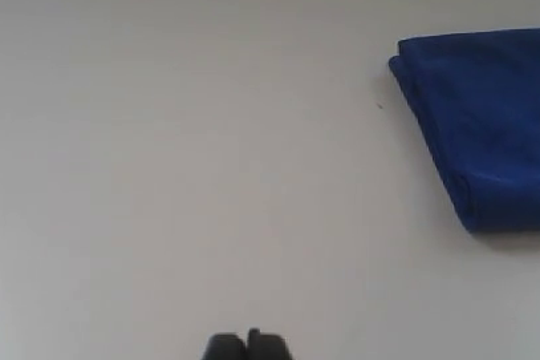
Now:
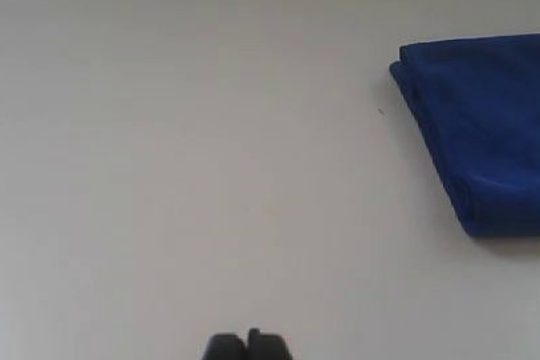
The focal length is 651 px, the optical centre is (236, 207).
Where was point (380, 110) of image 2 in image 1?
[379, 106]
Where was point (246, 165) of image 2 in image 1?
[244, 161]
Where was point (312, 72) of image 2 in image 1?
[311, 67]
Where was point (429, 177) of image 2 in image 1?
[428, 173]
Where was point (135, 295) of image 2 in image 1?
[135, 293]
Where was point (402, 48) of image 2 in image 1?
[401, 42]
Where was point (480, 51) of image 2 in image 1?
[480, 45]
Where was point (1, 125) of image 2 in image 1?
out of view
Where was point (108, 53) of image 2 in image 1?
[106, 49]
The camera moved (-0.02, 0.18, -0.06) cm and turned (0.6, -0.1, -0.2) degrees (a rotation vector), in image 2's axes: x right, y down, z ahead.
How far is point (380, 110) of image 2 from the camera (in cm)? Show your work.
Same point in image 1: (379, 106)
Lens distortion: small
Corrected for the turn = (379, 106) rotated by (-0.6, 0.1, 0.2) degrees = (380, 113)
Disparity in y = 113 − 110 = 3 px, too small to triangulate
Depth by eye ≈ 40.6 cm
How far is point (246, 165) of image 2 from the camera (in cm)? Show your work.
Same point in image 1: (244, 161)
Lens distortion: small
Corrected for the turn = (244, 161) rotated by (-0.6, 0.1, 0.2) degrees = (245, 168)
Disparity in y = 168 − 165 = 3 px, too small to triangulate
Depth by eye ≈ 36.8 cm
